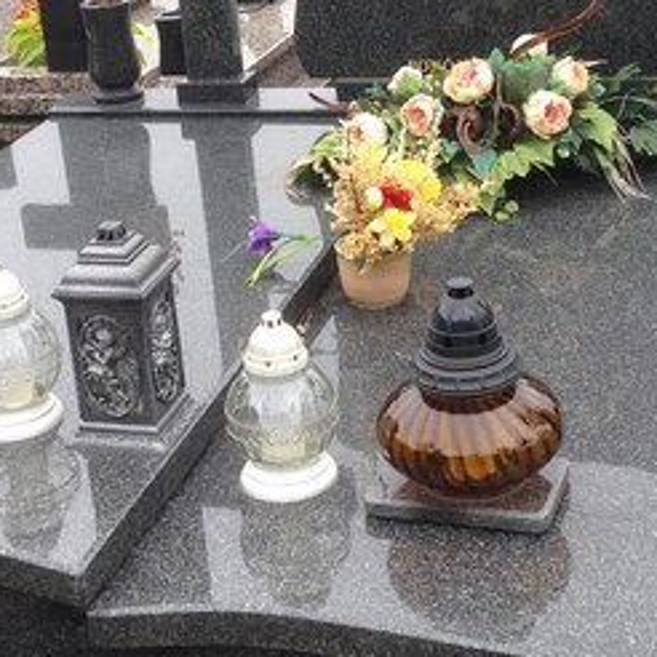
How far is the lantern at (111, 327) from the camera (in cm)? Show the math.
Edge pixels: (111, 221), (126, 432)
Actual size ≈ 30.1 cm
Apparent size = sqrt((126 - 111)^2 + (432 - 221)^2) = 212 px
Focal length ≈ 1630 px
Depth = focal length * actual size / apparent size = 1630 * 30.1 / 212 = 231.4 cm
